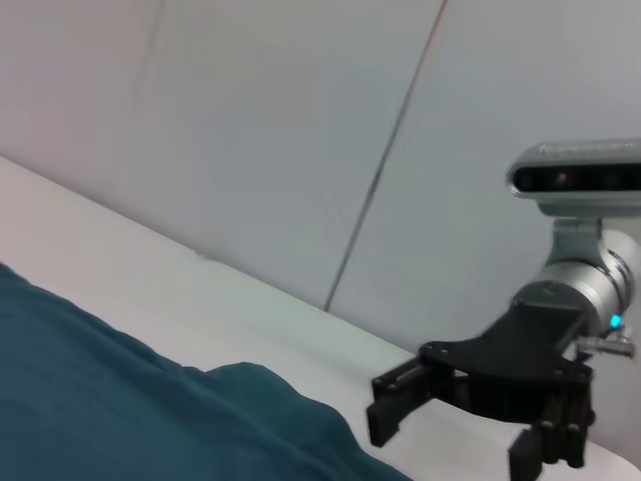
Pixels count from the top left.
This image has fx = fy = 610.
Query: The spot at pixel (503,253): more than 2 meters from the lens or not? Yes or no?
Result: no
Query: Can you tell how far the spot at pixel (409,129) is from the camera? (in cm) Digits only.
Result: 79.3
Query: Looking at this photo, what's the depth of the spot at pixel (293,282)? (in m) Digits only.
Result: 0.855
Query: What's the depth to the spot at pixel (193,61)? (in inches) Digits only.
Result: 34.6
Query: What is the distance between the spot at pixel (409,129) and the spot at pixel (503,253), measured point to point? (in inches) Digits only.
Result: 7.8
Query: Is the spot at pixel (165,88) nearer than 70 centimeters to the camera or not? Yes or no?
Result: no
